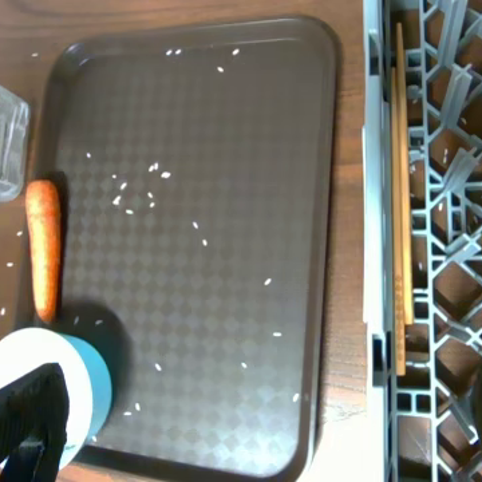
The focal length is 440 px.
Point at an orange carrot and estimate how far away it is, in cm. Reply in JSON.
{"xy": [43, 200], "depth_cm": 41.3}
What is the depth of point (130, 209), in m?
0.413
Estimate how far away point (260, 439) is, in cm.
35.1
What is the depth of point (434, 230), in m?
0.331
